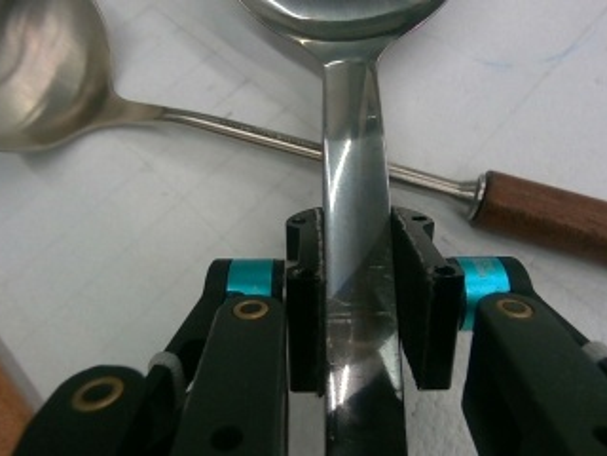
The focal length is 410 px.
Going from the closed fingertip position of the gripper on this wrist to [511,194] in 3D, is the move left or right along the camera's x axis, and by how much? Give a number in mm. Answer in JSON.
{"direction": "right", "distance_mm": 46}

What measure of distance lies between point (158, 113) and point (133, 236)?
4.2 centimetres

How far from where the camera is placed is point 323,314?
79 mm

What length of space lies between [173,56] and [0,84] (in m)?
0.057

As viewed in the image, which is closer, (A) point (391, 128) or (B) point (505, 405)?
(B) point (505, 405)

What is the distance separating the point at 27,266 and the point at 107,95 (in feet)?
0.210

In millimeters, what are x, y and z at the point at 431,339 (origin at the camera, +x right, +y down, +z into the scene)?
(23, 20, 74)

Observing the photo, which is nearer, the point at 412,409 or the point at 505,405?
the point at 505,405

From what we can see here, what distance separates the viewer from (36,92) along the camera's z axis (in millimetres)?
135

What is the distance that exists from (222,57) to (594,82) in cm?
13.4

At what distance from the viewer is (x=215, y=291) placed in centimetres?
7.9

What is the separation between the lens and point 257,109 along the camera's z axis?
0.479ft

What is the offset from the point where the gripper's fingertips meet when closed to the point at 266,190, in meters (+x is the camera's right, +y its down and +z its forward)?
(-0.023, -0.018, 0.022)

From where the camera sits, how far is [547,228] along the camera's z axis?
0.110 metres

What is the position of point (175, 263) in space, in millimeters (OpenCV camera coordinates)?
(-39, 11, 127)

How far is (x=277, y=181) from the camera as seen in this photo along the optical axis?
0.442ft

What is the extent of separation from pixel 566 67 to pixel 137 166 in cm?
15.5

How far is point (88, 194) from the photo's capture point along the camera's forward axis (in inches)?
5.43

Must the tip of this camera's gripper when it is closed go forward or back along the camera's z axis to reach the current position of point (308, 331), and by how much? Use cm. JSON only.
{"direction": "back", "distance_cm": 3.4}

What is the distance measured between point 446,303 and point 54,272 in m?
0.117

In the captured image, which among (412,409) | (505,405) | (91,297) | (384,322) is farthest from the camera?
(91,297)

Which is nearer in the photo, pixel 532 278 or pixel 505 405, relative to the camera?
pixel 505 405

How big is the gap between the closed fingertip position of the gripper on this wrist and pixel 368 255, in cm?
2.3

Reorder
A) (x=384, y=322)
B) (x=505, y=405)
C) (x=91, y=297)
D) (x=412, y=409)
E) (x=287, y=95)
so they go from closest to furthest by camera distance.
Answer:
(x=505, y=405), (x=384, y=322), (x=412, y=409), (x=91, y=297), (x=287, y=95)

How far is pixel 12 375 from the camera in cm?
11.6

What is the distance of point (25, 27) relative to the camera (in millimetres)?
131

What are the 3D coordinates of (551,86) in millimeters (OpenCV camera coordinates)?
(87, -50, 141)
